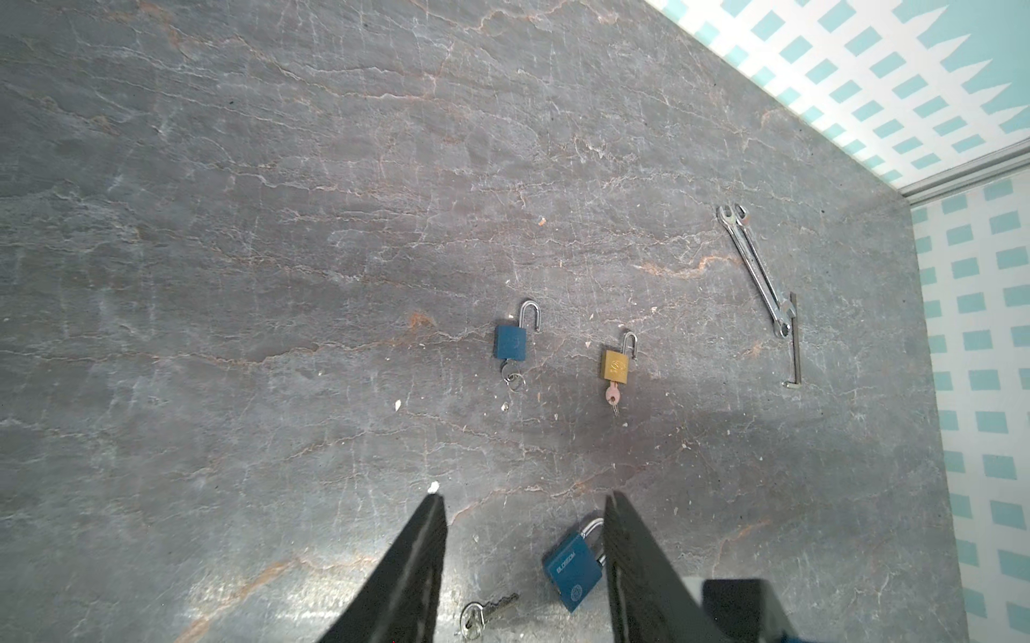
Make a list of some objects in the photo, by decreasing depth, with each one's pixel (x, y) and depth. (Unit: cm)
- silver wrench: [735, 219]; 43.7 cm
- yellow padlock: [615, 363]; 32.1 cm
- blue padlock: [510, 344]; 28.4 cm
- blue padlock: [573, 568]; 26.5 cm
- metal key: [474, 618]; 24.6 cm

